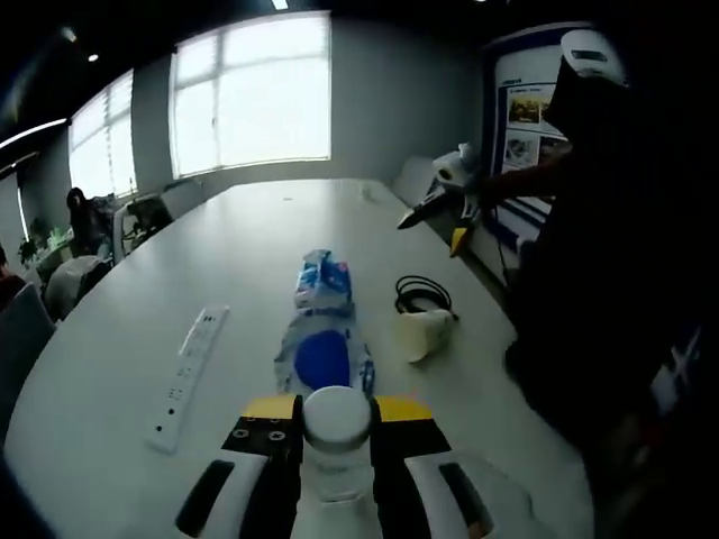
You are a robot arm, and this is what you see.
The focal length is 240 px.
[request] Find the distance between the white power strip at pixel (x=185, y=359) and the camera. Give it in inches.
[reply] 12.5 inches.
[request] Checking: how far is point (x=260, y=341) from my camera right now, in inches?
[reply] 14.4 inches.
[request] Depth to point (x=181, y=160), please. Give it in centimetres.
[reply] 200.1 centimetres.
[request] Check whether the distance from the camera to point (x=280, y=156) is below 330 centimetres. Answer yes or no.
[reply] Yes.
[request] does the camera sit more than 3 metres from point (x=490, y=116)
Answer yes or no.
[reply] No.
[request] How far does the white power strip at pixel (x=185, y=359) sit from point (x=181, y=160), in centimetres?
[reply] 286.1 centimetres.
